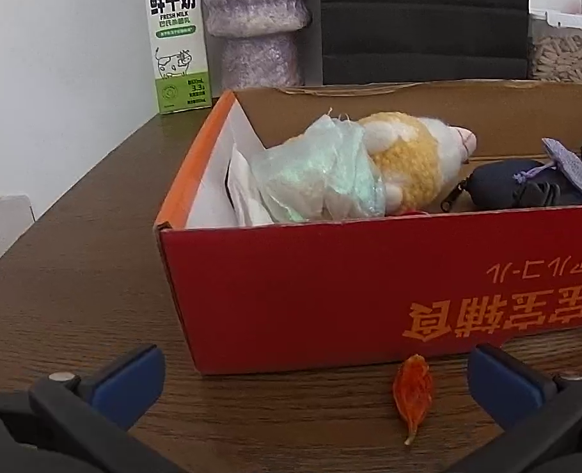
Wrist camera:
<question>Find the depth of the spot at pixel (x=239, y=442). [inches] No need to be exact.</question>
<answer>6 inches</answer>
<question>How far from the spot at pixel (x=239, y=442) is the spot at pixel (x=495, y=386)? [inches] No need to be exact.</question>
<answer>4 inches</answer>
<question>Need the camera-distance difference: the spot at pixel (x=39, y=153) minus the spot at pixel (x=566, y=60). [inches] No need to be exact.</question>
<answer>10 inches</answer>
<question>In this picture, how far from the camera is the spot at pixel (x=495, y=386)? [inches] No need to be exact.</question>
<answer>4 inches</answer>
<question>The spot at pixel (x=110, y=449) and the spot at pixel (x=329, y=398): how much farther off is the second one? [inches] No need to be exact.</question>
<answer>4 inches</answer>
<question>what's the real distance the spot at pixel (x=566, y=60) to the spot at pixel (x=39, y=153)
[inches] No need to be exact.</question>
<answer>33 inches</answer>
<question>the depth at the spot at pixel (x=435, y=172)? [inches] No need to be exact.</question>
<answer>10 inches</answer>
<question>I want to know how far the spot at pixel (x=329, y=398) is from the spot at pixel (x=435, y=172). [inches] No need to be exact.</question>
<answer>5 inches</answer>
